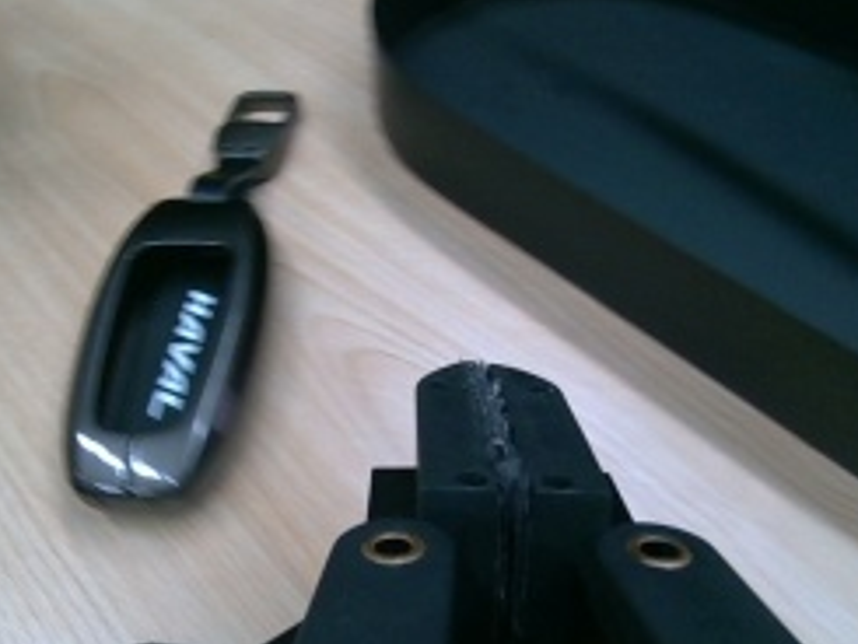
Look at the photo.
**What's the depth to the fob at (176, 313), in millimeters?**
174

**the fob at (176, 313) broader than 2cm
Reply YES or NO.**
YES.

